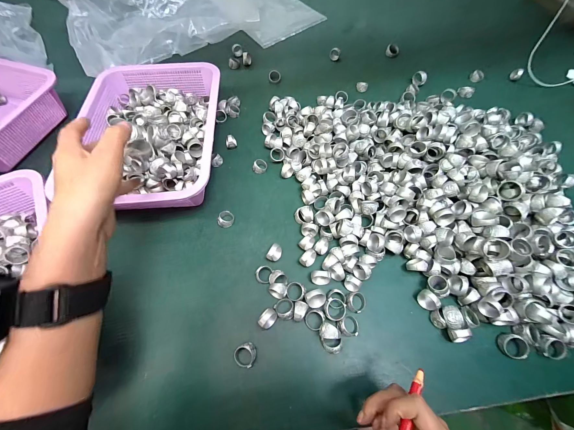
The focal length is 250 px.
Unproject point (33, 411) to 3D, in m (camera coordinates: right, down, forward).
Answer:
(-0.156, 0.121, 0.155)

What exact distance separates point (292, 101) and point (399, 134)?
0.211 meters

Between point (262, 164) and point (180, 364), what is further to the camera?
point (262, 164)

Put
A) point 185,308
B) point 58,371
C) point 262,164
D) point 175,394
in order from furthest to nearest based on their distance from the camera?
point 262,164
point 185,308
point 175,394
point 58,371

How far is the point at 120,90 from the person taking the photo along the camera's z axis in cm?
47.5

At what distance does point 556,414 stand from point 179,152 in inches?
45.31

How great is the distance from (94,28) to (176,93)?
0.374 m

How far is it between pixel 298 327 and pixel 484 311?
23.8 cm

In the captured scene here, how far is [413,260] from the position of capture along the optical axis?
36.3 centimetres

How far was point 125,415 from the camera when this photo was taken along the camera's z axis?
0.282 m

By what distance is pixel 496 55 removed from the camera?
1.927 ft

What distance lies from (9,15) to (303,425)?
1056mm

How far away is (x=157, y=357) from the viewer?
1.034 feet

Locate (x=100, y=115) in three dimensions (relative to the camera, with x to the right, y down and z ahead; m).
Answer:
(-0.325, -0.175, 0.440)

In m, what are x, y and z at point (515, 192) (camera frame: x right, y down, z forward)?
(0.307, -0.030, 0.338)

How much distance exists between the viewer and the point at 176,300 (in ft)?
1.146

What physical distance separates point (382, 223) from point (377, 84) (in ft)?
1.214

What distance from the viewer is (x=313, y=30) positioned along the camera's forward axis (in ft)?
2.144

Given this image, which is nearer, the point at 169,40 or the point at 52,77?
the point at 52,77

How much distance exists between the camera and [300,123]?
477mm

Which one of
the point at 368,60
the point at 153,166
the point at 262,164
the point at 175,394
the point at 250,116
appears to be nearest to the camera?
the point at 175,394

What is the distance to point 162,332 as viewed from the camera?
0.329m

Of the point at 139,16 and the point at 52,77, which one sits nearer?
the point at 52,77
